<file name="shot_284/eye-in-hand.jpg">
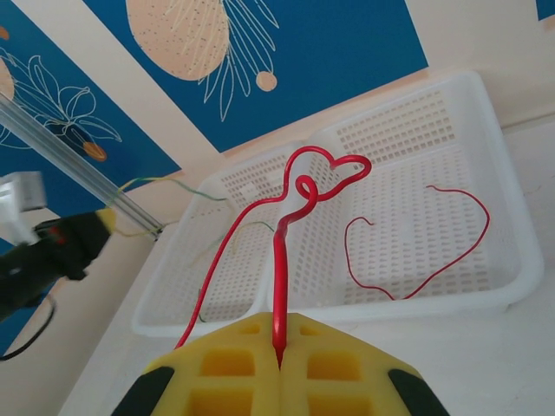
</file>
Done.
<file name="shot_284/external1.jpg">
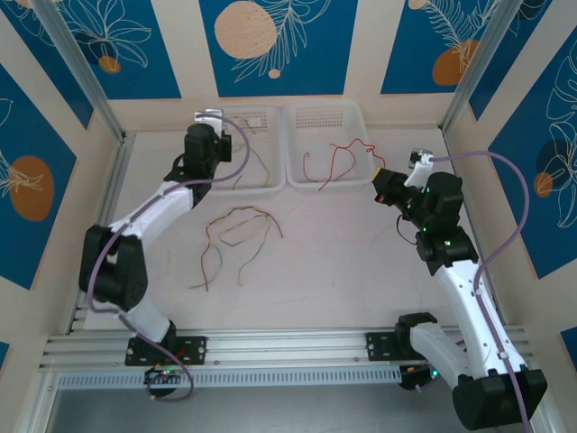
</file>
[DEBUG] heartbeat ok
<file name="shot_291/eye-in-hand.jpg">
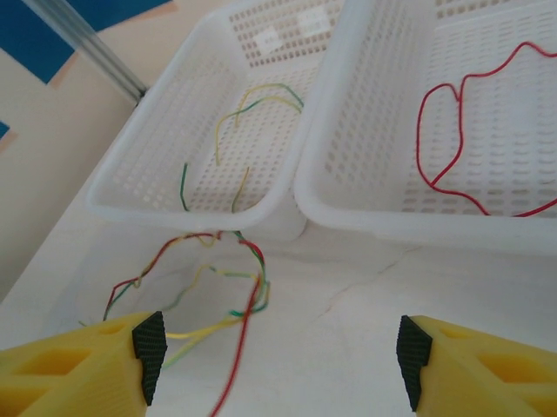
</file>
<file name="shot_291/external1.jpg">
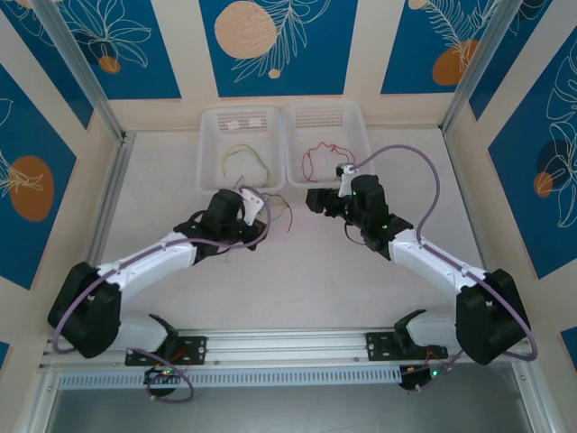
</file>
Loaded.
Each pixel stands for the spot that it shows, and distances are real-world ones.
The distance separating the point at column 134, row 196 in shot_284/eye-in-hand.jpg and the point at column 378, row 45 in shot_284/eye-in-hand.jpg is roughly 72.1 centimetres.
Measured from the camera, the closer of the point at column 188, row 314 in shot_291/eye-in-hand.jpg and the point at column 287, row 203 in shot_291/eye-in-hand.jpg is the point at column 287, row 203 in shot_291/eye-in-hand.jpg.
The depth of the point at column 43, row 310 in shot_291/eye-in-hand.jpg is 48.5 centimetres.
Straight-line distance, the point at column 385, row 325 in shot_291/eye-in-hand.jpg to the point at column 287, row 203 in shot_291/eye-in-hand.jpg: 12.0 centimetres.
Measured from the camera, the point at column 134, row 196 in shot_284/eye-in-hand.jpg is 92.3 centimetres away.
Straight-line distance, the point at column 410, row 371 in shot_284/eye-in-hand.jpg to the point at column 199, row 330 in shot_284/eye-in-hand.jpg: 40.1 centimetres.
